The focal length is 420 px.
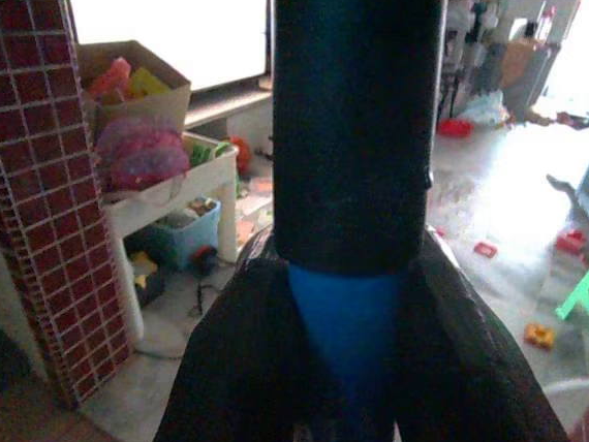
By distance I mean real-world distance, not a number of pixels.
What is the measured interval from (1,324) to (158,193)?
47.1 centimetres

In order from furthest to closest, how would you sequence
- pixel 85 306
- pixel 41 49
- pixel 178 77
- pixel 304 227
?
1. pixel 178 77
2. pixel 85 306
3. pixel 41 49
4. pixel 304 227

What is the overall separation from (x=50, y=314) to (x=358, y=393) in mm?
914

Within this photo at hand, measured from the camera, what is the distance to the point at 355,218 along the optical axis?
0.06 meters

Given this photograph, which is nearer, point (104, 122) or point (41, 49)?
point (41, 49)

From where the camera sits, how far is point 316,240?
0.205ft

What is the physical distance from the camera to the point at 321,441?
72 mm

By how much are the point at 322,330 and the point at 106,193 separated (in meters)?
1.01

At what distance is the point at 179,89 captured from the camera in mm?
1194

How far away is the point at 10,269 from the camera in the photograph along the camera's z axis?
0.78 metres

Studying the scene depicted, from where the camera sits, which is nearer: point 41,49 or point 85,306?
point 41,49

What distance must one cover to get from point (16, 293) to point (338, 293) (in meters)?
0.96

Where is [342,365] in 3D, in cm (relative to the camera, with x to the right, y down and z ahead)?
(0.8, 2.3, 6.7)

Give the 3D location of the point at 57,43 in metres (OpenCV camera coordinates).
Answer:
(-0.380, -0.284, 0.688)

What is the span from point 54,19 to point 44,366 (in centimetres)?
72.8

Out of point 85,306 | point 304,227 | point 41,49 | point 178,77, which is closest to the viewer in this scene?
point 304,227

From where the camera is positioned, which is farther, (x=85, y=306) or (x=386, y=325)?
(x=85, y=306)

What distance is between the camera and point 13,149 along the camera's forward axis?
26.59 inches

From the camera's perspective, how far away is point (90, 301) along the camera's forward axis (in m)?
0.91

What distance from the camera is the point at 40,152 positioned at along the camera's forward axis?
716 mm

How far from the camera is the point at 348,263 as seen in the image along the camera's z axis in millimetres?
62

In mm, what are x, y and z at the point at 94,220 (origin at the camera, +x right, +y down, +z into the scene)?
(-400, -1, 856)

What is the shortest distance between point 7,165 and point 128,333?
51.9 centimetres
